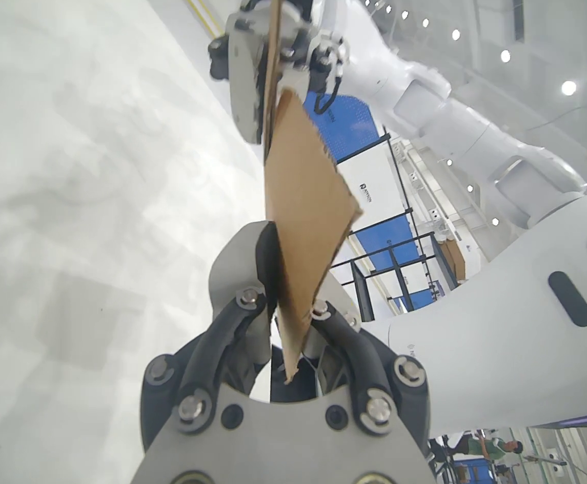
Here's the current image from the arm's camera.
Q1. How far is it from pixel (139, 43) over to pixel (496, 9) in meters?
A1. 5.67 metres.

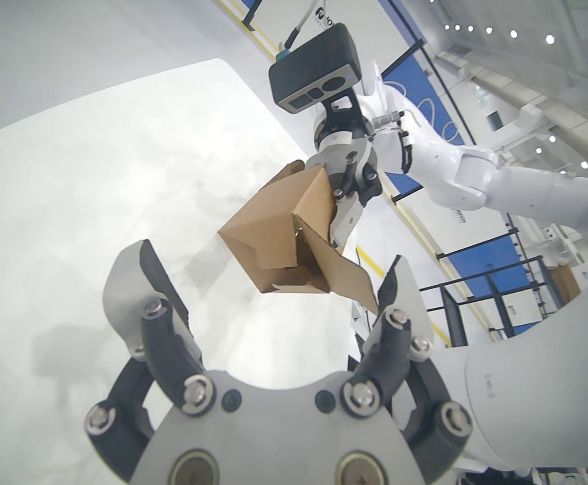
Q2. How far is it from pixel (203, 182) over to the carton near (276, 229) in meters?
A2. 0.24 metres.

